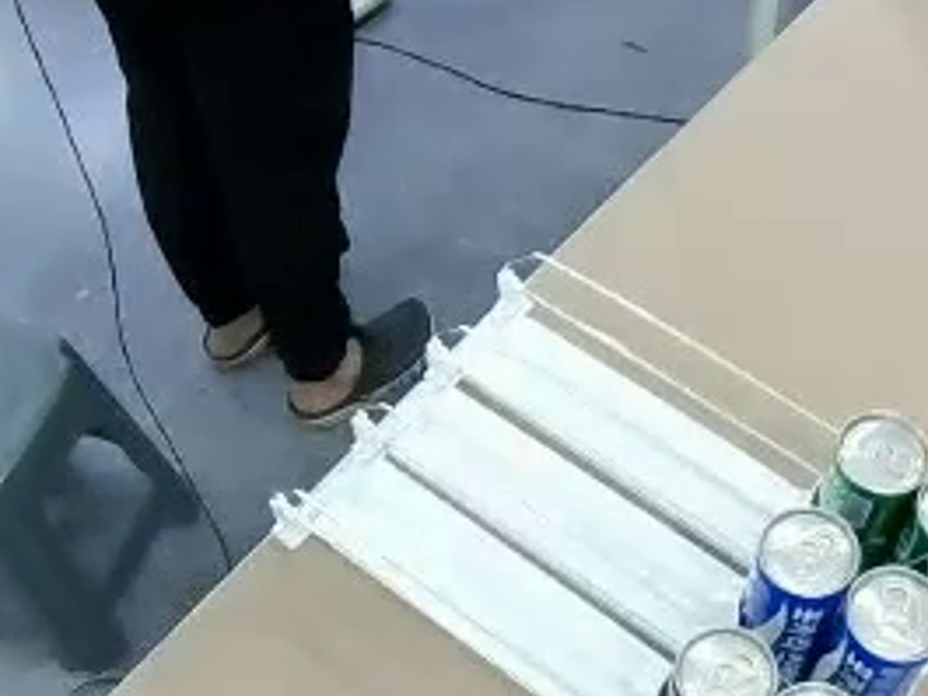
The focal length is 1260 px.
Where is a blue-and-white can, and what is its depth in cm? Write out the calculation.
Pixel: (810, 554)
Edges: (749, 574), (837, 610)
Span in the image = √((837 − 749)² + (610 − 574)²) = 95 px
Physical span ≈ 4.8 cm
Depth = focal length × physical span / span in the image = 1260 × 4.8 / 95 = 63.7 cm
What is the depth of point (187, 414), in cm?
197.7
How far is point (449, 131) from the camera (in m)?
2.22
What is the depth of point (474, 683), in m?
0.75
